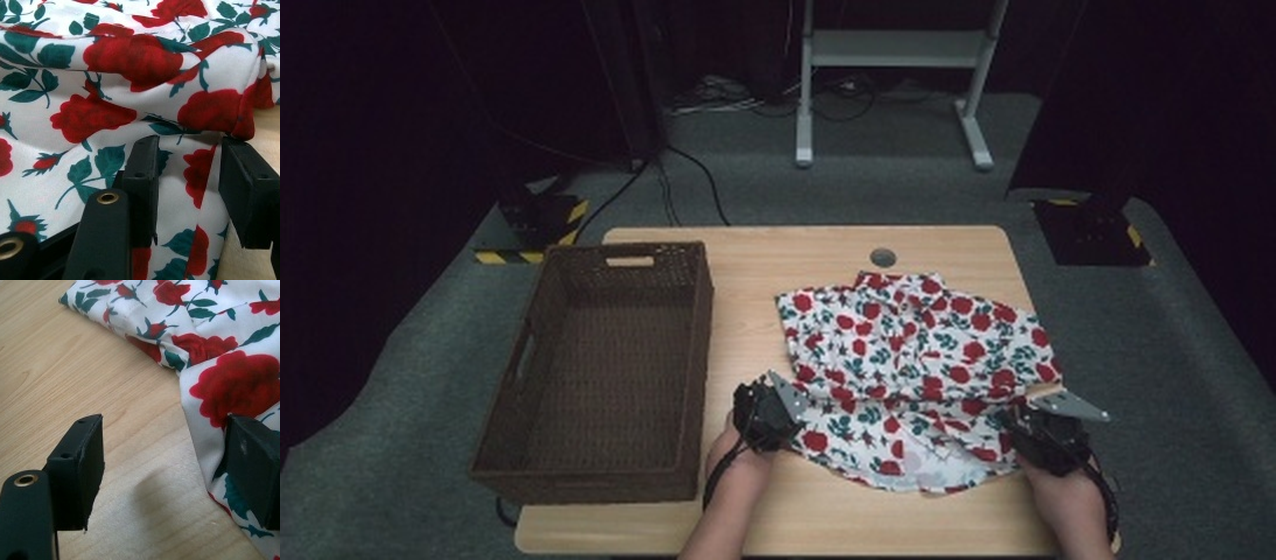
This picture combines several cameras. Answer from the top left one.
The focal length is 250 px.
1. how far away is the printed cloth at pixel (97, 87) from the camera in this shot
Somewhere near 11.7 centimeters.
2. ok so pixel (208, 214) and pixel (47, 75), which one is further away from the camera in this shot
Probably pixel (47, 75).
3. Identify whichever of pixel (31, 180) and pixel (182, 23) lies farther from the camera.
Pixel (182, 23) is further.
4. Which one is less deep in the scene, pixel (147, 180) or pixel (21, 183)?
The nearer one is pixel (147, 180).
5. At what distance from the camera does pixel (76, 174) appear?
9.9 centimeters from the camera.
